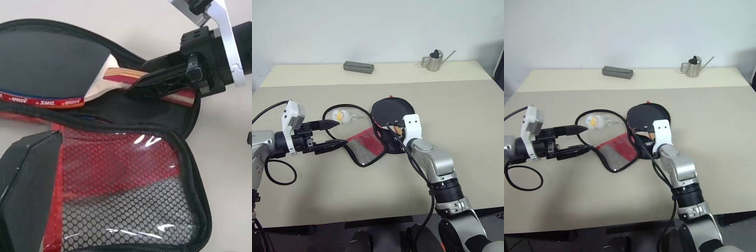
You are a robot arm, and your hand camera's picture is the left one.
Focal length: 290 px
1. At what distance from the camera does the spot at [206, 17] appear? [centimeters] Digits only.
23.4
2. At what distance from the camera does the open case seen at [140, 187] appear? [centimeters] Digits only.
22.6
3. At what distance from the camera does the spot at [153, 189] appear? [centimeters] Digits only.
22.7
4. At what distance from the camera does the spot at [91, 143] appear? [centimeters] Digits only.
24.4
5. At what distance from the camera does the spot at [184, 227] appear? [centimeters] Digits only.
20.7
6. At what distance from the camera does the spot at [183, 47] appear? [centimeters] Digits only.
25.6
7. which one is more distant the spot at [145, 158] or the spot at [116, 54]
spot at [116, 54]
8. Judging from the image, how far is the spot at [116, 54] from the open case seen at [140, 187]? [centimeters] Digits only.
19.2
